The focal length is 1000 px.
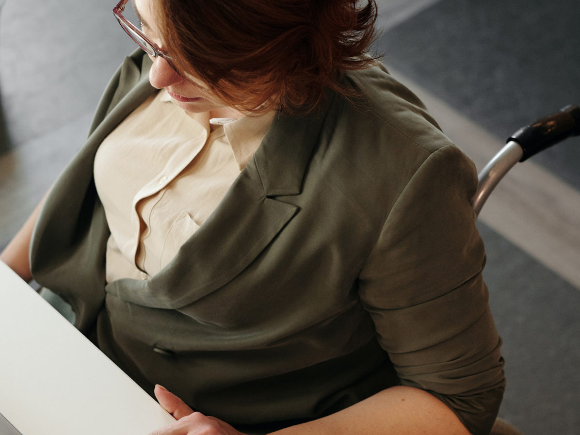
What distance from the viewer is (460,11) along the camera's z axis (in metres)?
2.94

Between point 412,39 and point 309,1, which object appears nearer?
point 309,1

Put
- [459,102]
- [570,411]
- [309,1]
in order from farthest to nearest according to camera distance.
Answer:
[459,102] → [570,411] → [309,1]

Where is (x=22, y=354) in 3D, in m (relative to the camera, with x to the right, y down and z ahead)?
(-0.29, 0.15, 1.06)

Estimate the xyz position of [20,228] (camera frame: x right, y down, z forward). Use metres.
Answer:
(-0.61, 0.02, 2.24)

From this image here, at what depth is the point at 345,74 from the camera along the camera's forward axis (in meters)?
1.12

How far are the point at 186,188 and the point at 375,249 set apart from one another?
265 millimetres

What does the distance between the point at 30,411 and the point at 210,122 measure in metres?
0.40

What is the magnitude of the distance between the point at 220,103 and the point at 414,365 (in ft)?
1.16

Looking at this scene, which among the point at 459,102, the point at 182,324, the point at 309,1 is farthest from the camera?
the point at 459,102

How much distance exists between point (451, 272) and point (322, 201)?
153 mm

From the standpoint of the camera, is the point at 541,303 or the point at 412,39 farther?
the point at 412,39

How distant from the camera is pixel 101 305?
1307 mm

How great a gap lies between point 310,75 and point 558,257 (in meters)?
1.46

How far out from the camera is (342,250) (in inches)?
42.0

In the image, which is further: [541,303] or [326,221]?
[541,303]

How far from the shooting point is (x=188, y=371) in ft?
4.07

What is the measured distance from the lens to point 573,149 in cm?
260

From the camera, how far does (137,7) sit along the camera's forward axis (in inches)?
41.6

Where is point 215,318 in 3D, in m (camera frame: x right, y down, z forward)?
(-0.09, 0.12, 1.17)

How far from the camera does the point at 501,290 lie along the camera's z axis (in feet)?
7.45

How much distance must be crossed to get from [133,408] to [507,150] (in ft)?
1.75

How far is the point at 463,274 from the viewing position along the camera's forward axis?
105 centimetres
